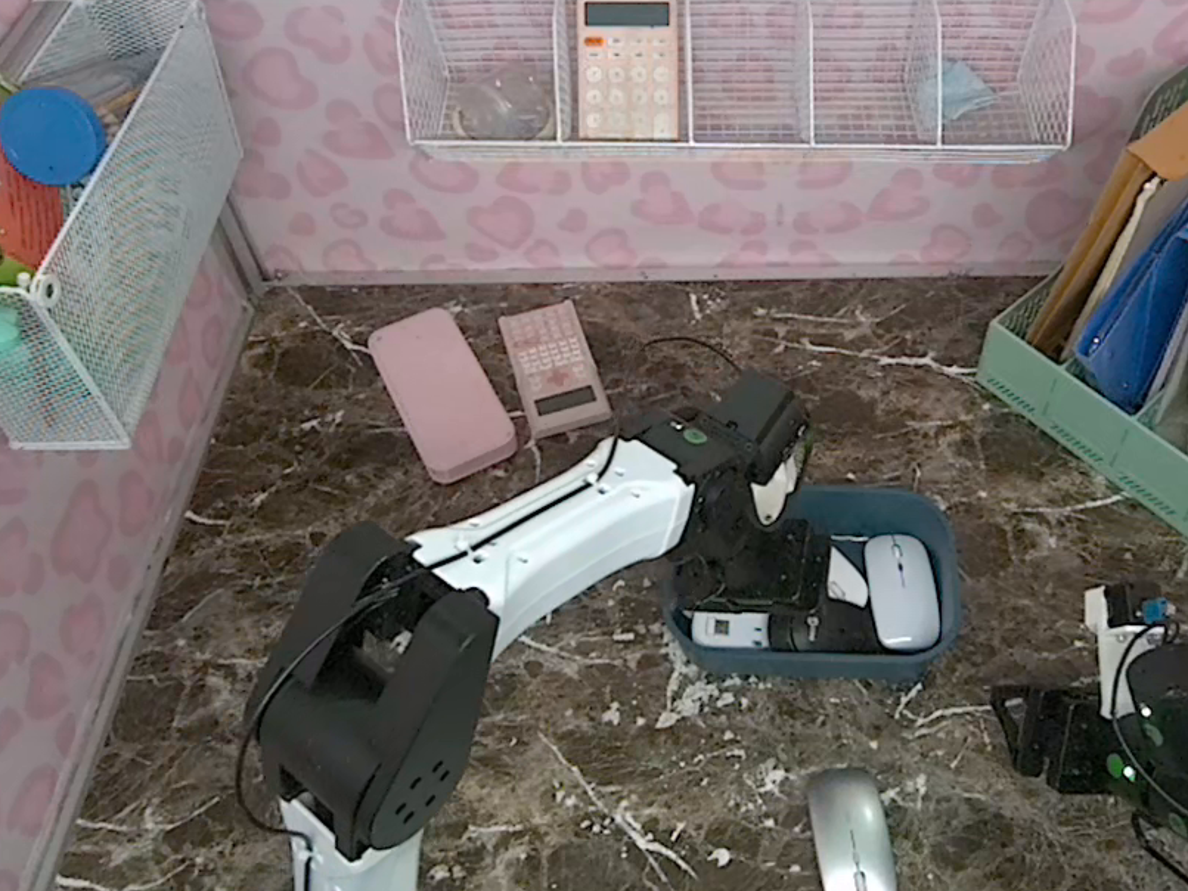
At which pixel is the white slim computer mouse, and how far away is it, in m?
(905, 604), 0.952 m
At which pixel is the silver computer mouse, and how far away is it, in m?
(849, 823), 0.866 m
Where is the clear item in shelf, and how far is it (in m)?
(498, 109), 0.949 m
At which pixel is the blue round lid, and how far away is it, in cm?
(58, 137), 75.9 cm
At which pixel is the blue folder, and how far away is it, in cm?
(1117, 351), 101.1 cm
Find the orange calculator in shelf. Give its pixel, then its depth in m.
(627, 46), 0.951 m
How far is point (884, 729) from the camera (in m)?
0.90
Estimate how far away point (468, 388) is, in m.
1.11
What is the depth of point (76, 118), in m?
0.76
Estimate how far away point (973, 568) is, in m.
1.00
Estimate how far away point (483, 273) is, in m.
1.27
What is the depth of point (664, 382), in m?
1.14
